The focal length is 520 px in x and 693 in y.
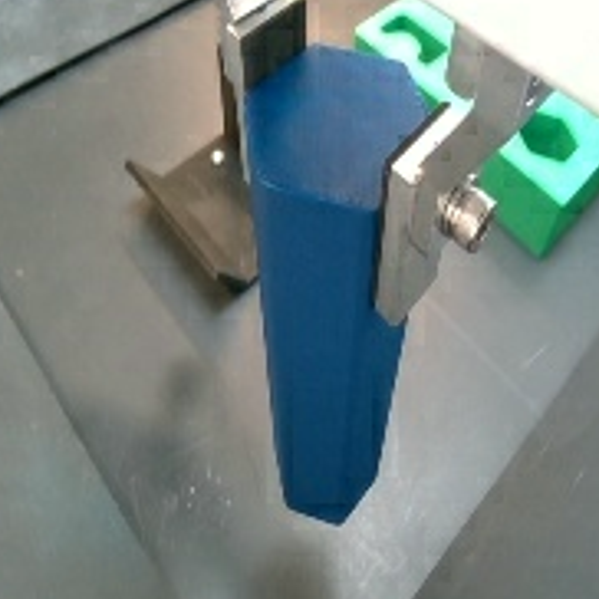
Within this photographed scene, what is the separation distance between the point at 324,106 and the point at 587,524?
23.4 cm

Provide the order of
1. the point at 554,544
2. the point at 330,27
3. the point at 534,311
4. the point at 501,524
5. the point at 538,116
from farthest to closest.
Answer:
the point at 330,27, the point at 538,116, the point at 534,311, the point at 501,524, the point at 554,544

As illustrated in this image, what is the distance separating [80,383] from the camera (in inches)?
14.49

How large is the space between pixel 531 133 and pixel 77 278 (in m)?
0.407

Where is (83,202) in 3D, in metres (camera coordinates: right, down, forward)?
(-0.187, -0.063, 0.450)

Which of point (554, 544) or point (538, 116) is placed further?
point (538, 116)

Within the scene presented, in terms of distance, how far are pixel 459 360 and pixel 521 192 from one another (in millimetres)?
123

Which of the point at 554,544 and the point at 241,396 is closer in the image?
the point at 554,544

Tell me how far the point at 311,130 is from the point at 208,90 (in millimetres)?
429

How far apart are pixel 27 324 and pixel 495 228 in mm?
386

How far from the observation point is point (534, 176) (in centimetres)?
40.4

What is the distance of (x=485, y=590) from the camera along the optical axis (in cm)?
27.0

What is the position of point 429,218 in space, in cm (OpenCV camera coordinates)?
(2.8, -1.3, 11.1)

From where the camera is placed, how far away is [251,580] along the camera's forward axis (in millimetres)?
308

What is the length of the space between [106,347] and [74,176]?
0.149 meters

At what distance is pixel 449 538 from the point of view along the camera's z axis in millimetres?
322

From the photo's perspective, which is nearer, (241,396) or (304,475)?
(304,475)

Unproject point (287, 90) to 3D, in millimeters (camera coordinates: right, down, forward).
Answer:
(-3, -42, 137)

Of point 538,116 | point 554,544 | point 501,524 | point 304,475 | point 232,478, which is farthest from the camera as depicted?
point 538,116

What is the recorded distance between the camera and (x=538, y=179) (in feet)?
1.322

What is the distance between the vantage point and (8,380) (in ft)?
1.095

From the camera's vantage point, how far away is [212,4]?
599 millimetres

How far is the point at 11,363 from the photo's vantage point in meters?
0.345
